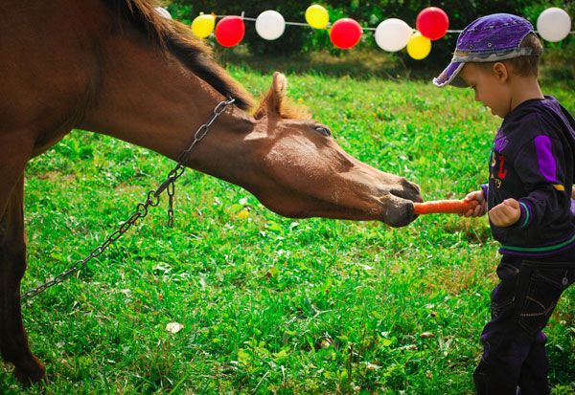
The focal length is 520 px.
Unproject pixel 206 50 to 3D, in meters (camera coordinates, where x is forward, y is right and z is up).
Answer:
(2.76, -0.43, 0.78)

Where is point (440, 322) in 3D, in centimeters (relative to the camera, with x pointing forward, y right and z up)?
(314, 92, -76)

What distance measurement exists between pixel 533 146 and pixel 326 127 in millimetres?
1040

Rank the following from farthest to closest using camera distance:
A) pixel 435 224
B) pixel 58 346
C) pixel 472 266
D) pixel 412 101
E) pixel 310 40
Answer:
pixel 310 40, pixel 412 101, pixel 435 224, pixel 472 266, pixel 58 346

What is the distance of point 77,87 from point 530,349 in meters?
2.41

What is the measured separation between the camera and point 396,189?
2.65 meters

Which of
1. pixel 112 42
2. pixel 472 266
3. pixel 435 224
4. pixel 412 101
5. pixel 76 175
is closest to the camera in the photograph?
pixel 112 42

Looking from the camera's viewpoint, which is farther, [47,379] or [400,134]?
[400,134]

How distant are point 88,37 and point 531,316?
7.55 feet

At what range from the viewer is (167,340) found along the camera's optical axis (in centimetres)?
292

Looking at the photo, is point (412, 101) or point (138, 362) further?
point (412, 101)

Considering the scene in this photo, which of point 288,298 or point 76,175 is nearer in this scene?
point 288,298

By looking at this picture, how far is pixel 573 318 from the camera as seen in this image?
3.14m

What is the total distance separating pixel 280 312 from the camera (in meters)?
3.24

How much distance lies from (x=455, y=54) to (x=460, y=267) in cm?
189

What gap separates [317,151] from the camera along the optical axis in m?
2.65

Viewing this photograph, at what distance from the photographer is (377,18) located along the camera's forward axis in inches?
398

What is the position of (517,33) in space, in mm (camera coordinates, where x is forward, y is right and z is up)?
(2105, 935, 665)

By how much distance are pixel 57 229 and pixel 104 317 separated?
1470 mm

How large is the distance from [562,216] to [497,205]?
0.31 meters

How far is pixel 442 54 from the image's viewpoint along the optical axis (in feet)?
33.2

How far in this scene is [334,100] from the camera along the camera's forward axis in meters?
7.69

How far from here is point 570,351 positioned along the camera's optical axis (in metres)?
2.88
